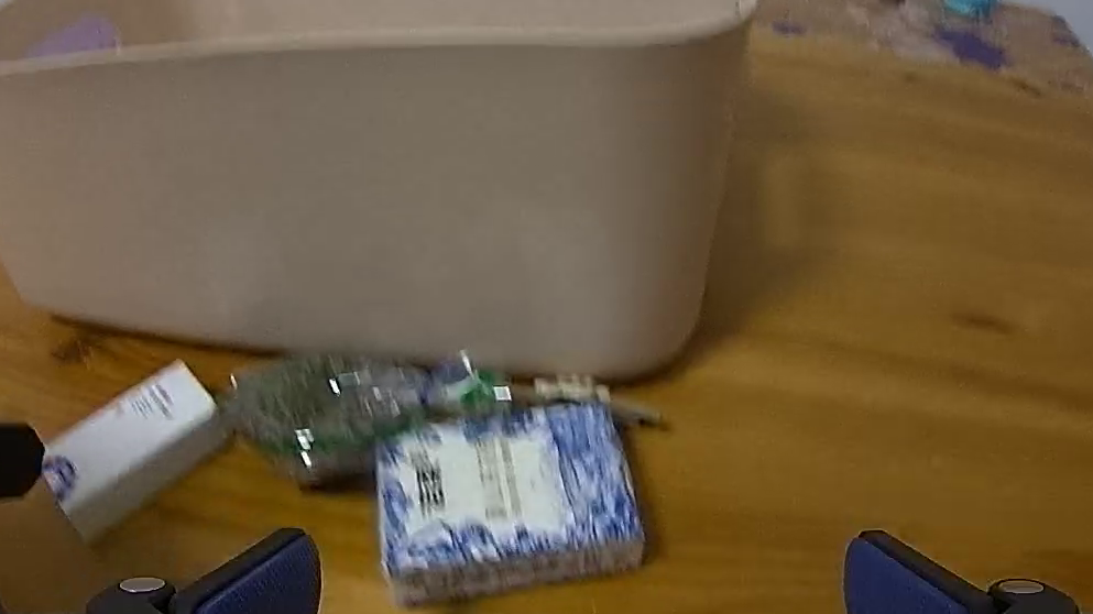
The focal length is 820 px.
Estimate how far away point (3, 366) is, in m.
0.264
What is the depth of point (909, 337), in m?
0.276
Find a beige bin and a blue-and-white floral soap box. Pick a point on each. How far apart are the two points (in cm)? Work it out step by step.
Beige bin: pixel (412, 119), depth ≈ 18.3 cm
Blue-and-white floral soap box: pixel (503, 501), depth ≈ 19.8 cm
Difference in the image plane ≈ 9.3 cm
Depth difference = 19.8 - 18.3 = 1.5 cm
Distance = √(difference in the image plane² + depth difference²) = √(9.3² + 1.5²) = 9.4 cm
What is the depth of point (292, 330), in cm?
24.6
